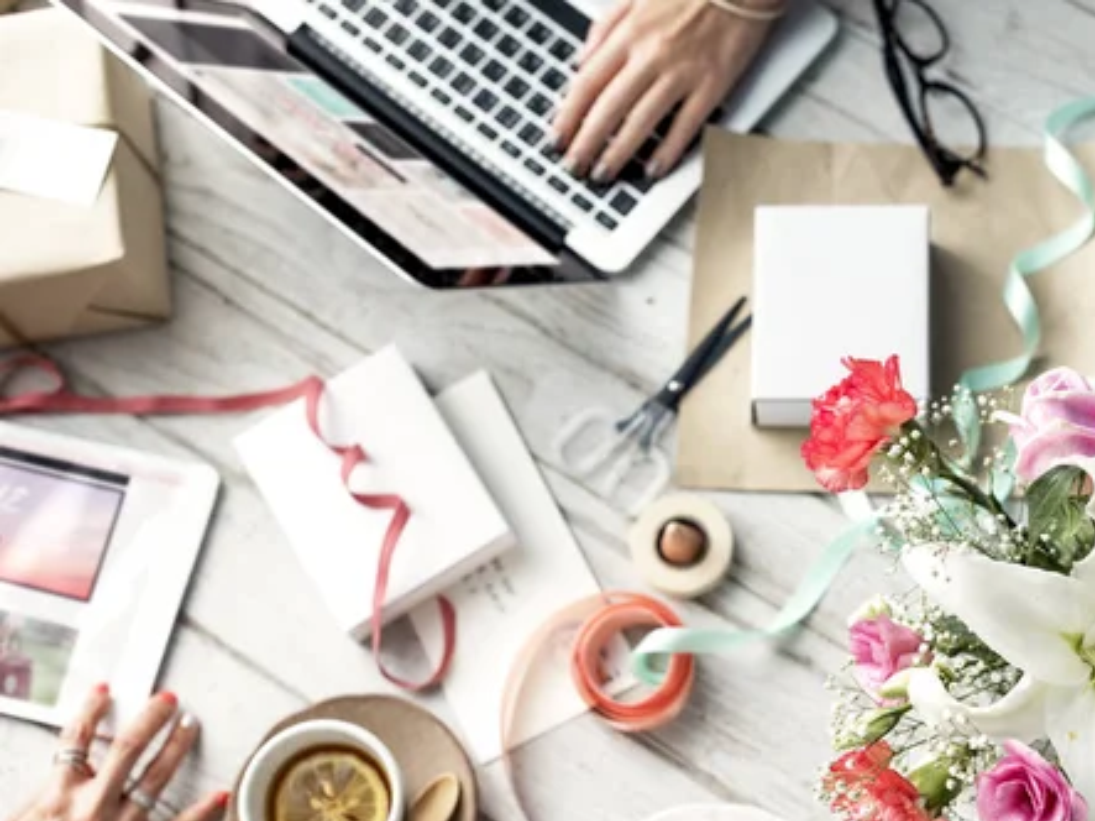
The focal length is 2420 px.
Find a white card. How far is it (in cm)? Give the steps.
Position in the image: (507, 584)
Edge pixels: (483, 372), (517, 743)
Span in pixels = √((517 − 483)² + (743 − 372)²) = 373 px
True span ≈ 19.3 cm
Depth = focal length × true span ÷ span in pixels = 2420 × 19.3 ÷ 373 = 125.2 cm
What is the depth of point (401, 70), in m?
1.278
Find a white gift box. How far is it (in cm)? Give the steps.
Position in the image: (386, 471)
Edge pixels: (302, 399), (441, 589)
Span in pixels = √((441 − 302)² + (589 − 399)²) = 235 px
True span ≈ 12.2 cm
Depth = focal length × true span ÷ span in pixels = 2420 × 12.2 ÷ 235 = 125.6 cm
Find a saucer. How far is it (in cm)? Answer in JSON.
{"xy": [418, 772], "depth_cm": 121.7}
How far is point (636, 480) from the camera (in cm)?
125.8
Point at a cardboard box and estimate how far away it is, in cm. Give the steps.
Position in the image: (836, 300)
Edge pixels: (757, 424), (898, 206)
Span in pixels = √((898 − 757)² + (424 − 206)²) = 260 px
True span ≈ 13.1 cm
Depth = focal length × true span ÷ span in pixels = 2420 × 13.1 ÷ 260 = 121.9 cm
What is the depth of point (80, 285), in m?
1.242
